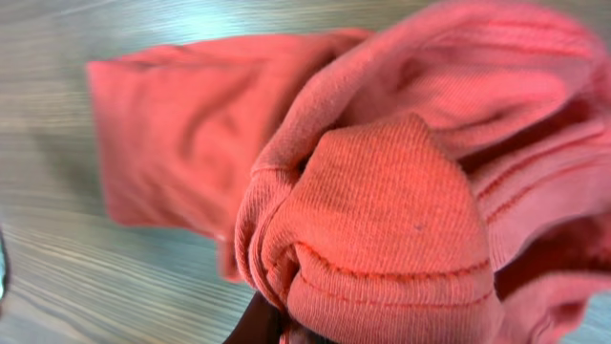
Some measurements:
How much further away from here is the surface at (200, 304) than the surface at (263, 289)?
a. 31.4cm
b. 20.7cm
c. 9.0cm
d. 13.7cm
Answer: b. 20.7cm
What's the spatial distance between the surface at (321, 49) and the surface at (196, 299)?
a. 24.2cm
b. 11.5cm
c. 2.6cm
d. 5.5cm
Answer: a. 24.2cm
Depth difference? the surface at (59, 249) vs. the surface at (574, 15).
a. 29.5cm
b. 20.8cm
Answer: b. 20.8cm
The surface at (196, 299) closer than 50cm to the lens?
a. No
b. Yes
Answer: b. Yes
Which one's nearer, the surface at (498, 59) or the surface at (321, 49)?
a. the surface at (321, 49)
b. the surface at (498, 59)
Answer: b. the surface at (498, 59)
